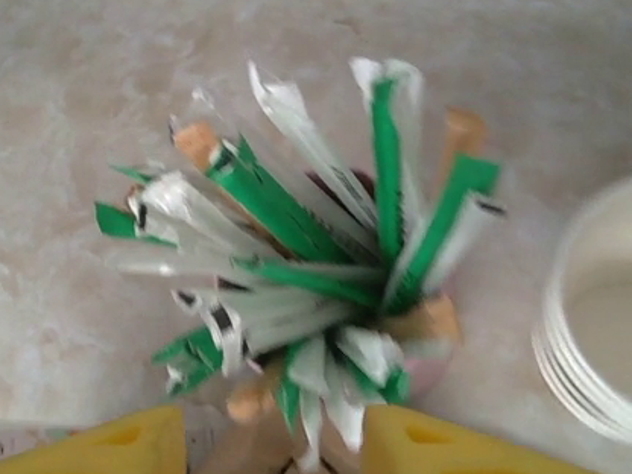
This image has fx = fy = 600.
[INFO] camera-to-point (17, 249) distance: 50.2 centimetres
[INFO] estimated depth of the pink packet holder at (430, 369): 35.8 centimetres
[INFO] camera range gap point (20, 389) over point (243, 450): 13.1 centimetres
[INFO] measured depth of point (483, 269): 40.8 centimetres
